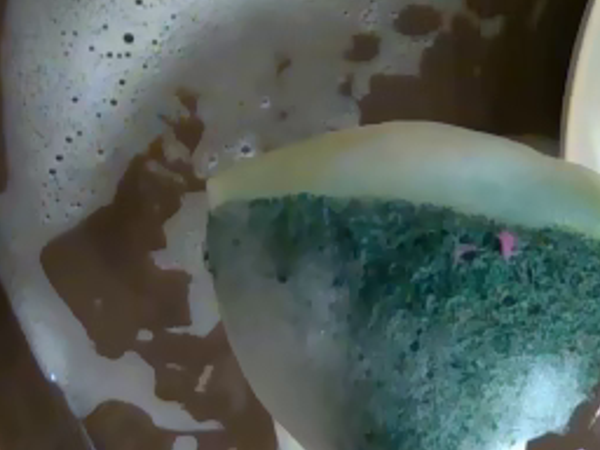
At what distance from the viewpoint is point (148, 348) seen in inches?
6.79

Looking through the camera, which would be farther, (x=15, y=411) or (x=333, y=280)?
(x=15, y=411)

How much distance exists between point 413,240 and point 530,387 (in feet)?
0.064

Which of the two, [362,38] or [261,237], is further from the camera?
[362,38]

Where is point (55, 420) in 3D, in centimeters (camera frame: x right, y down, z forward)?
(-5.1, 4.2, 17.4)

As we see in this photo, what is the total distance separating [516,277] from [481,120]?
0.324 feet

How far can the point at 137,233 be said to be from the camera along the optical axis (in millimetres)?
165

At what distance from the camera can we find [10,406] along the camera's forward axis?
167 millimetres

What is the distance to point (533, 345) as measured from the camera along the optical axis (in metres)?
0.074

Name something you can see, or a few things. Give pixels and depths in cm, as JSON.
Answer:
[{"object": "sponge", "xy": [437, 348], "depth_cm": 7.3}]

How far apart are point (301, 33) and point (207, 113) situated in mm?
25

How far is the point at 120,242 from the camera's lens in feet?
0.542

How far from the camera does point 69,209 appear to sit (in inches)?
6.39

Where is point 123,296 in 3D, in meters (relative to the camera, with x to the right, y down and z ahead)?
(-0.036, 0.015, 0.169)

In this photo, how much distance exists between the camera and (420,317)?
0.073 metres

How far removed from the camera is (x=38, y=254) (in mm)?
164

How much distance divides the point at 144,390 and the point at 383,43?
0.092 meters
